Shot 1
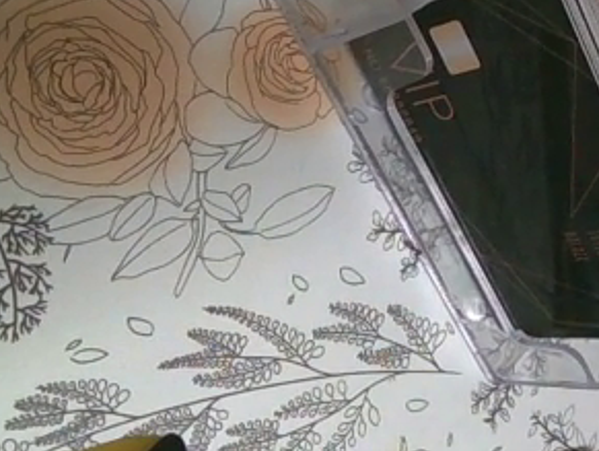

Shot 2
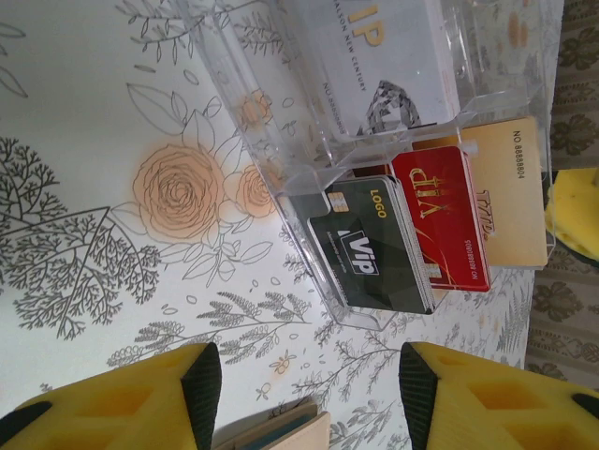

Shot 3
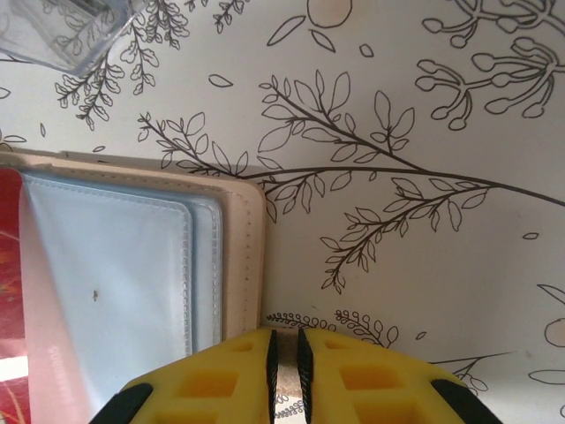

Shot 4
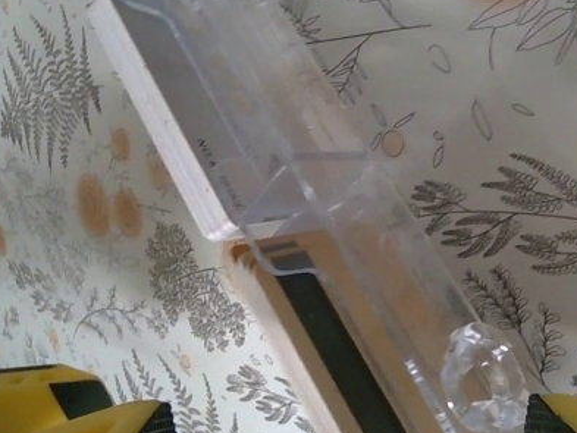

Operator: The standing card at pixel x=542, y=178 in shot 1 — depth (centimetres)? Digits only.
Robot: 16.5
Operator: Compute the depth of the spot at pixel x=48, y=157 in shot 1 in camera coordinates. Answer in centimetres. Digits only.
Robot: 15.2
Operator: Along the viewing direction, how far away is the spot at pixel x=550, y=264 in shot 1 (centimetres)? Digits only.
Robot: 17.8
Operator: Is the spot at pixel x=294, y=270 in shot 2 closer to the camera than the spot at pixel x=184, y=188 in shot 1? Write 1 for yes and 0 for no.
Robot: 0
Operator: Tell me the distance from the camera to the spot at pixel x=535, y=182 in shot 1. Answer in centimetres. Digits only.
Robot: 16.7
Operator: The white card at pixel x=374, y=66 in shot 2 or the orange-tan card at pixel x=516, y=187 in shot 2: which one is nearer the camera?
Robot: white card
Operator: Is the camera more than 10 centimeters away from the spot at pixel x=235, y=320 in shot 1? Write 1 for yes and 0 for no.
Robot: 1
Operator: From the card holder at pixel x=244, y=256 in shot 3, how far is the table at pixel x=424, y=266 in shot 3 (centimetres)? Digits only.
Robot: 4.3
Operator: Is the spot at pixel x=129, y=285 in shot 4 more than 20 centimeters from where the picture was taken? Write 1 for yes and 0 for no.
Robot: 1
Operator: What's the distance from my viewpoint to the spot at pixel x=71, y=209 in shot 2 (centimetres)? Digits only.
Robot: 12.4
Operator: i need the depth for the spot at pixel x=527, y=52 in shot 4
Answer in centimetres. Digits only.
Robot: 16.0
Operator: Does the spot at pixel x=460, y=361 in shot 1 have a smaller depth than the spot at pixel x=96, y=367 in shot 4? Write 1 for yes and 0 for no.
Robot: 1
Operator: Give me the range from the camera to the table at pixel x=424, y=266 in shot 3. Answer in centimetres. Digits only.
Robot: 8.1
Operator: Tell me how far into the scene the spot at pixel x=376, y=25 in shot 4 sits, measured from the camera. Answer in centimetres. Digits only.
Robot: 19.5
